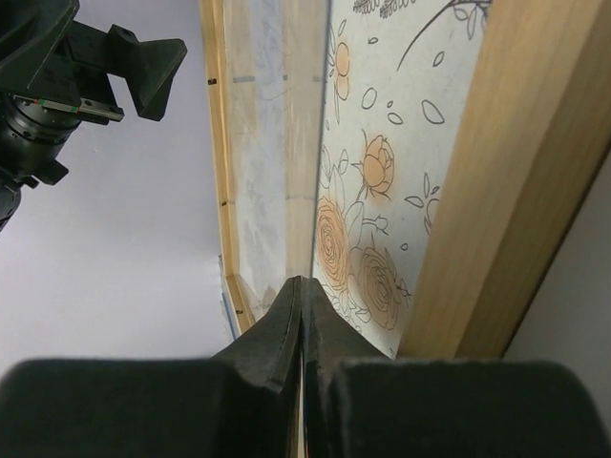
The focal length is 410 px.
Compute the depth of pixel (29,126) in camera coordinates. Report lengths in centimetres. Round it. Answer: Pixel (29,126) sits about 34cm away.
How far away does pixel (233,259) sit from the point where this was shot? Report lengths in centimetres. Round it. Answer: Around 46cm.
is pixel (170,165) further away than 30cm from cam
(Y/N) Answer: Y.
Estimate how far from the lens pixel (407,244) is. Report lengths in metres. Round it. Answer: Around 0.11m.
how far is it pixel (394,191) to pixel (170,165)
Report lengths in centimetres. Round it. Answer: About 53cm.
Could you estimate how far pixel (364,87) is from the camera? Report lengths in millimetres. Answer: About 121mm.
